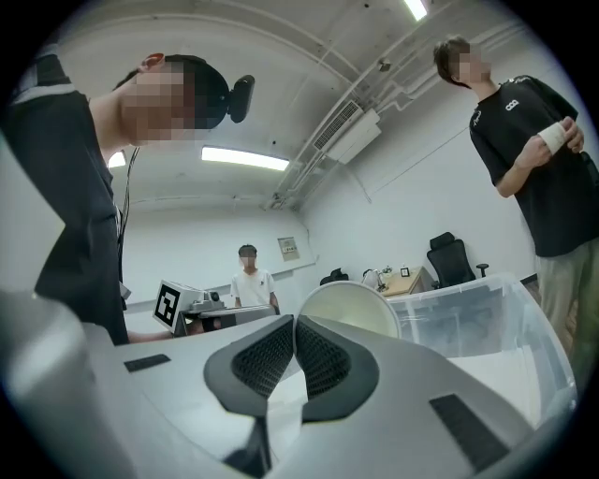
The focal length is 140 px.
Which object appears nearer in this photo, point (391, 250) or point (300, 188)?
point (391, 250)

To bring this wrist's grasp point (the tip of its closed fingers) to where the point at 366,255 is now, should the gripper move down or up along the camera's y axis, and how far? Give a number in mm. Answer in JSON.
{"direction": "down", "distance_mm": 195}

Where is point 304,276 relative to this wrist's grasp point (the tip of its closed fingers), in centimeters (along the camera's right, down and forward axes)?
(14.6, 73.4, 310.0)

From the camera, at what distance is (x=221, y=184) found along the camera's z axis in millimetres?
2415

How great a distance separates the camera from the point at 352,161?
2.45 metres

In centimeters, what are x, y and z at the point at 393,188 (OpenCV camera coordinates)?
(152.4, -86.6, 195.0)

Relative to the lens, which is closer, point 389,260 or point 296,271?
point 389,260

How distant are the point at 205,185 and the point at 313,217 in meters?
2.43

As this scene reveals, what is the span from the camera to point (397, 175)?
73.42 inches

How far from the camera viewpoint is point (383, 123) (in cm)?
182.1

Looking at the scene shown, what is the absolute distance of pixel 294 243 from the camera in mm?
3330

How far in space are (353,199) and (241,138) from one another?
2.20m

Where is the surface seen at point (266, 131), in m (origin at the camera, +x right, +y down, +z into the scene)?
(-0.508, -1.748, 1.870)

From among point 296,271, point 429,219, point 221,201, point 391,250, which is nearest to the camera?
point 429,219

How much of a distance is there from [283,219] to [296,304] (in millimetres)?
1981

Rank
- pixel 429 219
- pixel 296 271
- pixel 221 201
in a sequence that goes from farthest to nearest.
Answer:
pixel 296 271 > pixel 221 201 > pixel 429 219

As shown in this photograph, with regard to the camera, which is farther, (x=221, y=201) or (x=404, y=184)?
(x=221, y=201)

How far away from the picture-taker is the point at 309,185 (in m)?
3.25

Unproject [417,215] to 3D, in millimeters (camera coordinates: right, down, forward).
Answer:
(1750, -393, 1705)

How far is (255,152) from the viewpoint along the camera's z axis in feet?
5.44

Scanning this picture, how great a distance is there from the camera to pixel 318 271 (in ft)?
11.37

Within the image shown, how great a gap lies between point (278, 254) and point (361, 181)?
7.236ft

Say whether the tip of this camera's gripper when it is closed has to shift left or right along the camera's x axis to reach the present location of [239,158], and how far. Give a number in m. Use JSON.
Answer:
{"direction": "left", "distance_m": 0.776}

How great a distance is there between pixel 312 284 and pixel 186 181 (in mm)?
3311

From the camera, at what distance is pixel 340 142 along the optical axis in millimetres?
1849

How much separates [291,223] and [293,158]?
4.984 feet

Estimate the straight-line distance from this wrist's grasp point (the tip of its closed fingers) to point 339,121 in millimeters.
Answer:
2346
